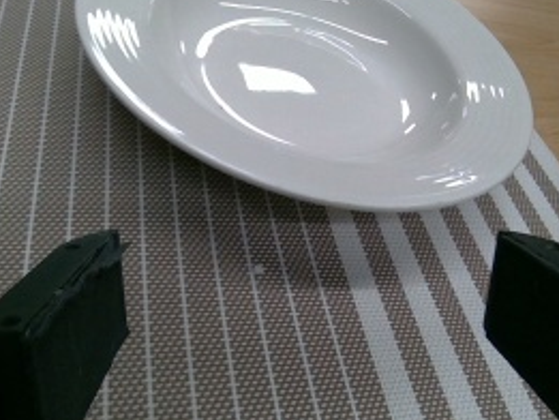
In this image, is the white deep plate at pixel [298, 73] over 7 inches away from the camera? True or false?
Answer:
true
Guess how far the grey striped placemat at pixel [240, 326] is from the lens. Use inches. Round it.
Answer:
6 inches
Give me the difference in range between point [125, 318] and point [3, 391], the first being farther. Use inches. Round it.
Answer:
1 inch
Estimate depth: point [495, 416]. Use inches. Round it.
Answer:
6 inches
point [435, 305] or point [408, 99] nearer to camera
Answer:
point [435, 305]
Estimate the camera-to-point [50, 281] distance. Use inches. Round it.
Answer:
3 inches
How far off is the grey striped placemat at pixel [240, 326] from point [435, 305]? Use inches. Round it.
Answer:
3 inches
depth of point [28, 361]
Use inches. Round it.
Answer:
2 inches
